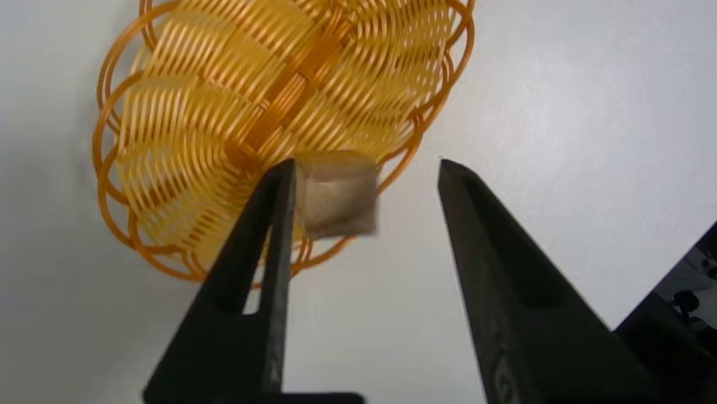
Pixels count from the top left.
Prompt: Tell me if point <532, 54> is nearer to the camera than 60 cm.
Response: Yes.

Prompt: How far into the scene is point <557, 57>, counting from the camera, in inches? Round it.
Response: Roughly 10 in.

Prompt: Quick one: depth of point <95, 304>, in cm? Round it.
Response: The depth is 23 cm.

